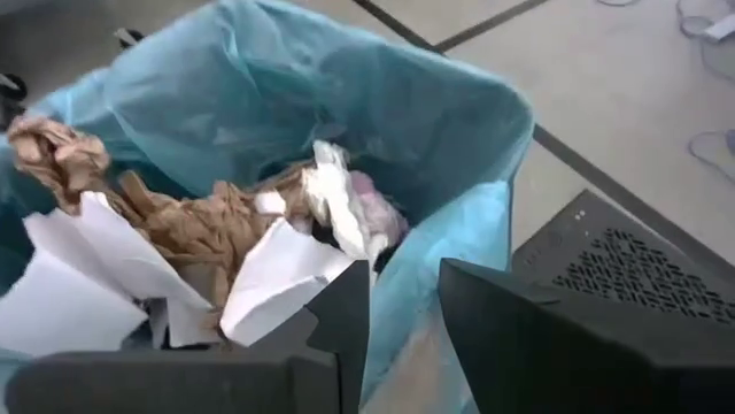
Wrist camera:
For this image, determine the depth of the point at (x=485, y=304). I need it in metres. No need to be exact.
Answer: 0.08 metres.
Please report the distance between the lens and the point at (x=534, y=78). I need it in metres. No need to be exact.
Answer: 1.63 metres.
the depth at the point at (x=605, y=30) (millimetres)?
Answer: 1769 millimetres.
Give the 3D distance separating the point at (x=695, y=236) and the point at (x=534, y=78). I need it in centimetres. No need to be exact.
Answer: 86 centimetres.
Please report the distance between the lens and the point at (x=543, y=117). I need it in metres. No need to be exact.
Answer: 1.50 metres.
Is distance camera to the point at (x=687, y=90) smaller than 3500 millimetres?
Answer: Yes.
